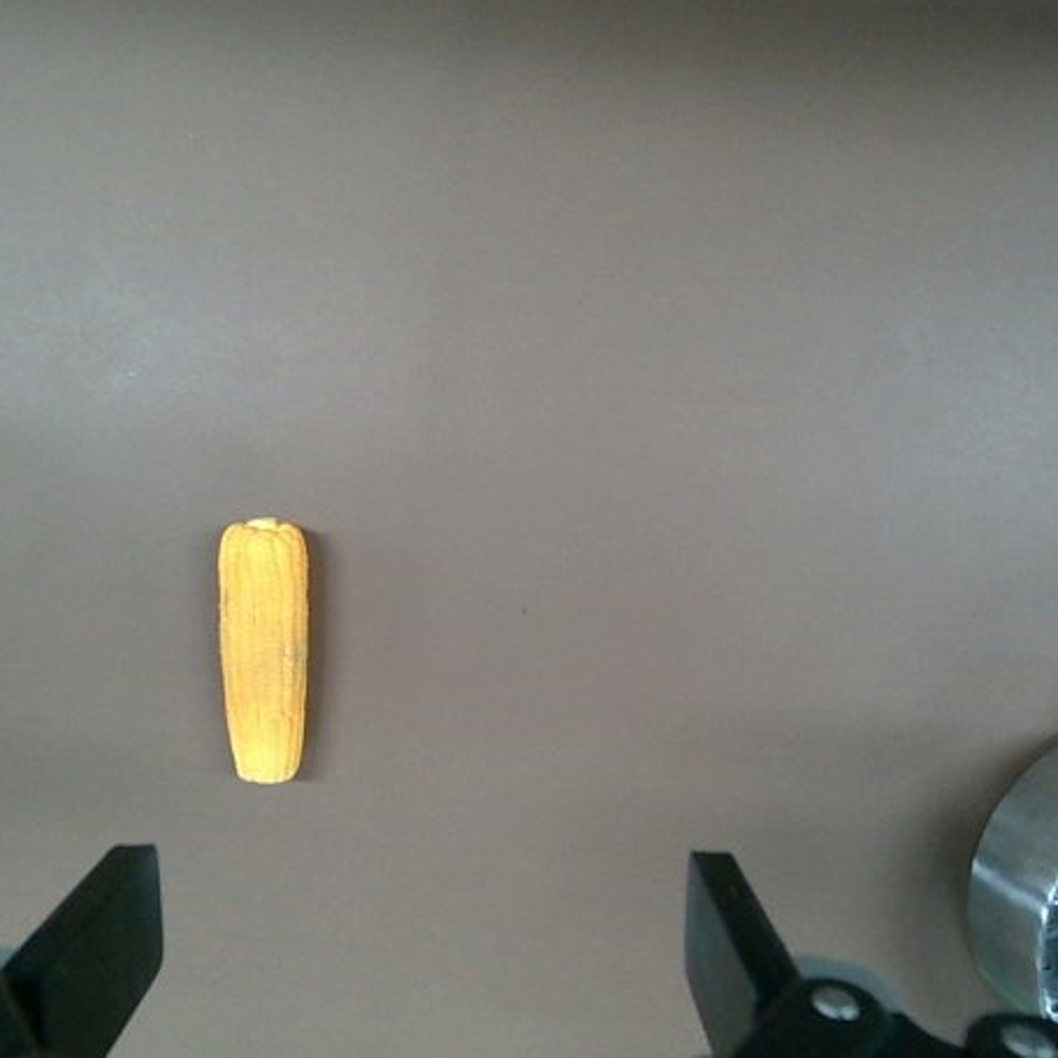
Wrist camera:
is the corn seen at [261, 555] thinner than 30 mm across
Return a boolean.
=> false
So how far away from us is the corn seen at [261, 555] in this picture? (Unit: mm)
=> 510 mm
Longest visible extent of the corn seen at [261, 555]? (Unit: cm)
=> 15.5 cm
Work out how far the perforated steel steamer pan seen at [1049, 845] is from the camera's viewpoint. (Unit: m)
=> 0.496 m
